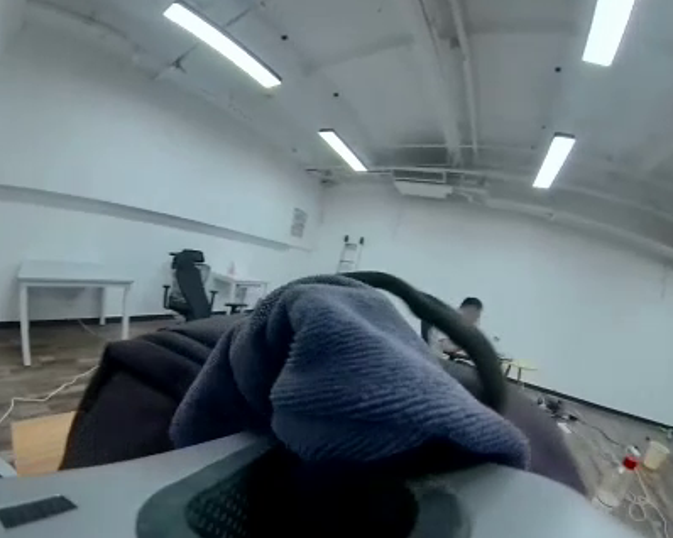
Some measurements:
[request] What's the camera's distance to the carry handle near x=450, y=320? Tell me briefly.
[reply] From the viewpoint of this photo, the carry handle near x=450, y=320 is 4.4in away.
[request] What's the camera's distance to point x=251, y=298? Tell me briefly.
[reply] From the viewpoint of this photo, point x=251, y=298 is 166.0in away.
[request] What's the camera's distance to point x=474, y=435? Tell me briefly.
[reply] From the viewpoint of this photo, point x=474, y=435 is 2.4in away.
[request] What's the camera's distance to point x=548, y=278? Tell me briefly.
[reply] From the viewpoint of this photo, point x=548, y=278 is 138.6in away.
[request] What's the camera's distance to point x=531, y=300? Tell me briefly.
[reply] From the viewpoint of this photo, point x=531, y=300 is 141.9in away.
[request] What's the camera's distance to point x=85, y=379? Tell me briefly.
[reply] From the viewpoint of this photo, point x=85, y=379 is 53.5in away.
